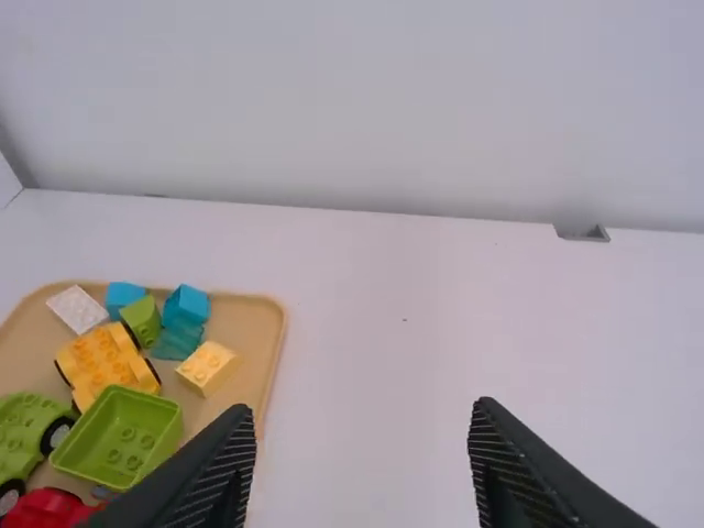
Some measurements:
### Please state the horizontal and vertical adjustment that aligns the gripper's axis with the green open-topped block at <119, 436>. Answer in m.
left by 0.179m, then down by 0.177m

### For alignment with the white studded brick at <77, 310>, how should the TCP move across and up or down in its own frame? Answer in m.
left by 0.275m, then down by 0.146m

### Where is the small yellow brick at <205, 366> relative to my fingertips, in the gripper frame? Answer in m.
left by 0.133m, then down by 0.163m, then forward by 0.219m

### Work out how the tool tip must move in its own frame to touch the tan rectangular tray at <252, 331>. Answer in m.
left by 0.106m, then down by 0.165m, then forward by 0.276m

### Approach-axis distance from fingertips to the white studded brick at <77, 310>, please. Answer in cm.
28.1cm

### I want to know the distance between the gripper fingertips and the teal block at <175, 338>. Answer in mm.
342mm

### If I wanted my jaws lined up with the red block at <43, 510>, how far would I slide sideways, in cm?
left by 20.4cm

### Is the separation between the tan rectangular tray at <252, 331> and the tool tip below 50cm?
yes

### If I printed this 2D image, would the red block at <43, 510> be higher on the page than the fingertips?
no

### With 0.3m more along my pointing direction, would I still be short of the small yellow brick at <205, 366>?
no

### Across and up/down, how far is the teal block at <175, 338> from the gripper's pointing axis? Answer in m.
left by 0.170m, then down by 0.156m

